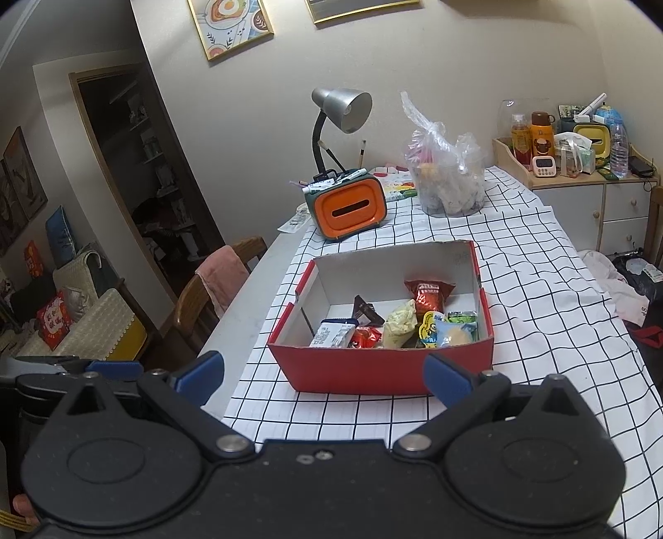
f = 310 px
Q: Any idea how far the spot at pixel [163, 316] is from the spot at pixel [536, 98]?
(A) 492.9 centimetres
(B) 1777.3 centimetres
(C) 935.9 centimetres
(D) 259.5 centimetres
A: (D)
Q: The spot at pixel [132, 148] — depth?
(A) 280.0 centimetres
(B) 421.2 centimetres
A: (A)
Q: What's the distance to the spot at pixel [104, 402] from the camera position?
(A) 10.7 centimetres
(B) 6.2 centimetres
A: (B)
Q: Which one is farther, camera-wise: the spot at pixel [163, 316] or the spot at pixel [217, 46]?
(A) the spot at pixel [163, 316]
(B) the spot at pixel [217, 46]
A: (A)
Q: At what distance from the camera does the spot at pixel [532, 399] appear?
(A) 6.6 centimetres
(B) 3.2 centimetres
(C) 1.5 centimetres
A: (A)
